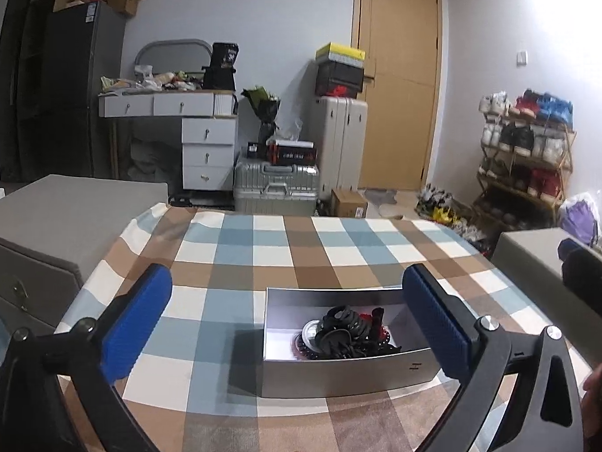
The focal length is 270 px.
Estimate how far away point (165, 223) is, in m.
0.491
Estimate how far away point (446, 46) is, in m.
2.012
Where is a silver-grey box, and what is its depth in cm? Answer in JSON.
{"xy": [289, 376], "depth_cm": 18.6}
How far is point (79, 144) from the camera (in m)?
1.475
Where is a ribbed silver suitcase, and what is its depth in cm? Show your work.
Location: (264, 188)
Opposite edges: (234, 184), (317, 191)
Size in pixels = √((317 - 234)² + (191 - 184)²) = 83 px
Real size ≈ 46.7 cm
Distance = focal length × real size / size in pixels = 270 × 46.7 / 83 = 151.9 cm
